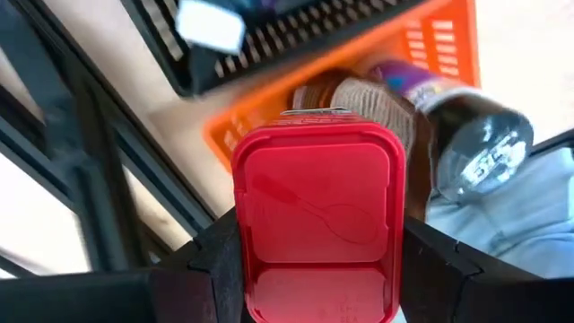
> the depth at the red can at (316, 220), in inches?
Around 3.1in.
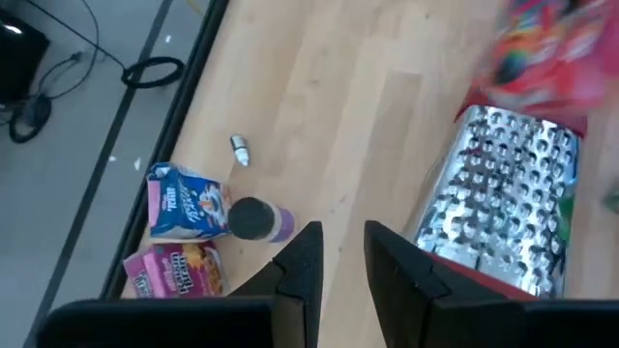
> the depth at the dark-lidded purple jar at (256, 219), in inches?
Around 12.4in.
